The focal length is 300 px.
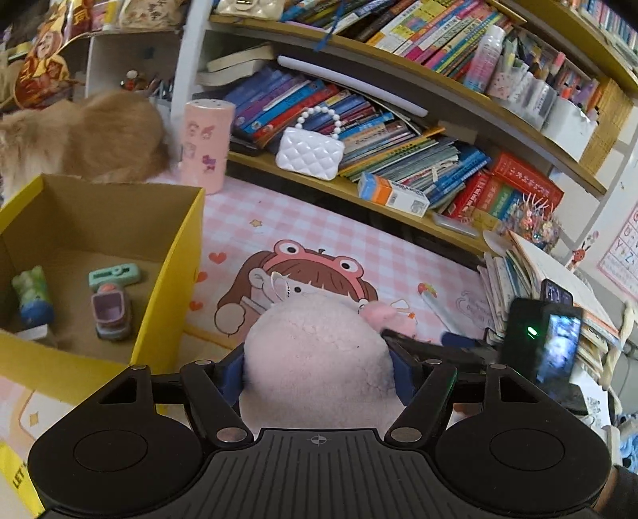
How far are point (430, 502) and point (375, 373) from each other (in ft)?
0.25

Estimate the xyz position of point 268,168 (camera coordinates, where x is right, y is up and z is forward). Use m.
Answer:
(-0.103, 0.215, 0.567)

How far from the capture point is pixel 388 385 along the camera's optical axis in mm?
114

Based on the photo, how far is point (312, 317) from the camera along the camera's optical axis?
0.12m

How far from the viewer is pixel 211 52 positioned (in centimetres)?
46.9

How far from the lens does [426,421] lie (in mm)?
64

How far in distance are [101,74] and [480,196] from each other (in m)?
1.10

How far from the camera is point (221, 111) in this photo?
1.332 feet

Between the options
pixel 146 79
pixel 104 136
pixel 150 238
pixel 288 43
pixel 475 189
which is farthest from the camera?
pixel 146 79

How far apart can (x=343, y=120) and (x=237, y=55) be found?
0.872ft

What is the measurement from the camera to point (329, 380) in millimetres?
108

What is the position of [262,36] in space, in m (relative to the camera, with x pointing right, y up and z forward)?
(-0.123, 0.512, 0.479)

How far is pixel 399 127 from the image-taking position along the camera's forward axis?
543mm

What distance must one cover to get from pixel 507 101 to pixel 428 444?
0.57m

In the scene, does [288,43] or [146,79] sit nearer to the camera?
[288,43]

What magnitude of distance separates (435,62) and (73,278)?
2.280ft

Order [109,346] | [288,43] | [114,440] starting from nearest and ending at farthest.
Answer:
[114,440] → [109,346] → [288,43]

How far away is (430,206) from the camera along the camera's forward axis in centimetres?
62.4

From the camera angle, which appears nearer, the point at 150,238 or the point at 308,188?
the point at 150,238

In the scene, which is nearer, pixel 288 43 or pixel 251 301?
pixel 251 301

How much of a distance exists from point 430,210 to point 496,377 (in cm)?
61.3

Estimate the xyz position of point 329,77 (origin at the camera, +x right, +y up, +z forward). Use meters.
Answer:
(0.017, 0.375, 0.476)

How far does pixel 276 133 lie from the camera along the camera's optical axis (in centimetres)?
56.9
